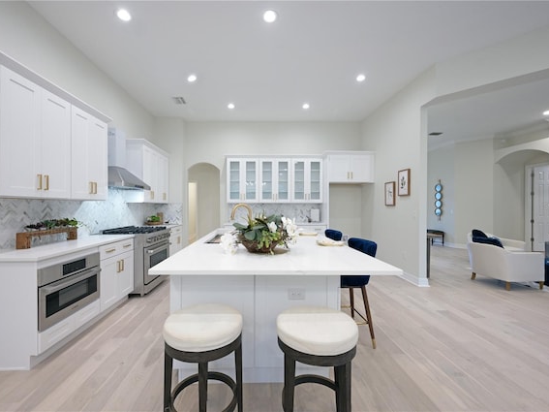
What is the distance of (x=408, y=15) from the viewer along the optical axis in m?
2.64

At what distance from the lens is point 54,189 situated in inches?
91.4

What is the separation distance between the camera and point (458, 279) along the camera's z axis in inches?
173

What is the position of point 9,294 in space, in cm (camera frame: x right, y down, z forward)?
(-207, 69, 185)

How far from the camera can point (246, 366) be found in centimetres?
177

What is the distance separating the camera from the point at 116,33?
282 centimetres

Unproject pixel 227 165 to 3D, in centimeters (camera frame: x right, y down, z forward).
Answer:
(-108, -92, 548)

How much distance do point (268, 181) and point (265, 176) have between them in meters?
0.13

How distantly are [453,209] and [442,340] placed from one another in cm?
675

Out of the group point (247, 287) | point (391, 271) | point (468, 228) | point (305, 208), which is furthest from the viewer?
point (468, 228)

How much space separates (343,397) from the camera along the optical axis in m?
1.28

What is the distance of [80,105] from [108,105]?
4.33ft

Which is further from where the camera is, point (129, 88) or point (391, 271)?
point (129, 88)

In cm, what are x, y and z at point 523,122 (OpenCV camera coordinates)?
(592, -199, 597)

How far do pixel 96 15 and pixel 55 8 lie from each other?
364 mm

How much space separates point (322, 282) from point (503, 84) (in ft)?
12.3

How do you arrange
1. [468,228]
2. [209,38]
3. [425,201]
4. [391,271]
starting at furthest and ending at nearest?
[468,228] > [425,201] > [209,38] > [391,271]

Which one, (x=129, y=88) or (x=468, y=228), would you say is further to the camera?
(x=468, y=228)

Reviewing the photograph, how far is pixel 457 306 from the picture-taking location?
3208 millimetres

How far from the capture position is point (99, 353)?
2.12 metres

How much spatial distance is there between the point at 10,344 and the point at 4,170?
137 cm

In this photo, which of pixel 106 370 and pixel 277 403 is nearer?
pixel 277 403

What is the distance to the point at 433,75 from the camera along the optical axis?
11.9ft
